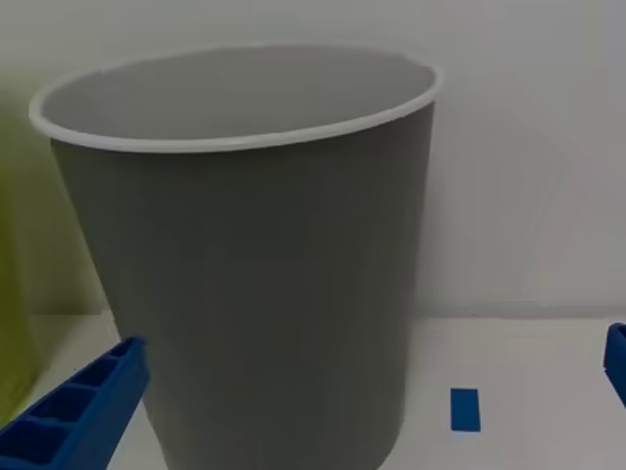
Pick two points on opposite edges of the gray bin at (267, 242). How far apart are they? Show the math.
True size: about 16.4 cm
Edge pixels: (91, 256), (412, 293)
Size in pixels = sqrt((412 - 91)^2 + (293 - 256)^2) = 323 px
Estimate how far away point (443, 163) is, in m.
0.462
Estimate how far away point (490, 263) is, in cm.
49.6
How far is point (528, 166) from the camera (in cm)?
46.2
